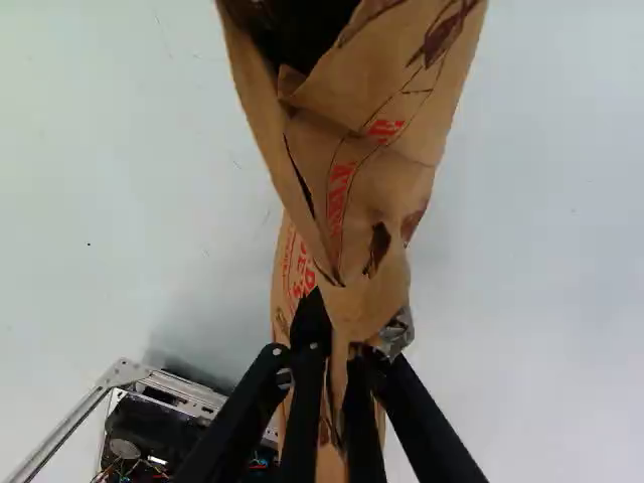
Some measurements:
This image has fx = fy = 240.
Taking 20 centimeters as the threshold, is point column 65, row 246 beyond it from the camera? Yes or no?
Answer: yes
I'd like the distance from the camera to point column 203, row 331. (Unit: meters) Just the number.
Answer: 0.481
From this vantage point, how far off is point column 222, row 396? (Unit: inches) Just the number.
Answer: 18.7
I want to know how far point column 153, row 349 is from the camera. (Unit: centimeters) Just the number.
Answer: 50.2
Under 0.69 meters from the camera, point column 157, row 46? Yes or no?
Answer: yes
